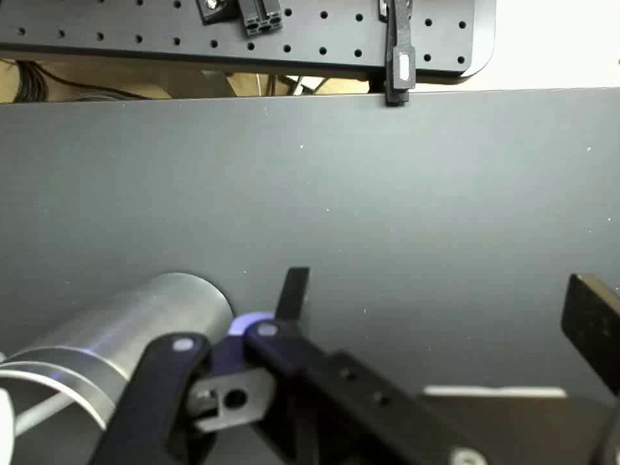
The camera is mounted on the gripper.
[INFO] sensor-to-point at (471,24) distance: 39.9 centimetres
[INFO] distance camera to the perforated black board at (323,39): 40.1 centimetres
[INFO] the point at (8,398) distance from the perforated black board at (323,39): 33.1 centimetres
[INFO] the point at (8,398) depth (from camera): 22.2 centimetres
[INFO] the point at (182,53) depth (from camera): 40.3 centimetres
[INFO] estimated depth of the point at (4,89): 115.4 centimetres
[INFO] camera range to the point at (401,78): 37.7 centimetres
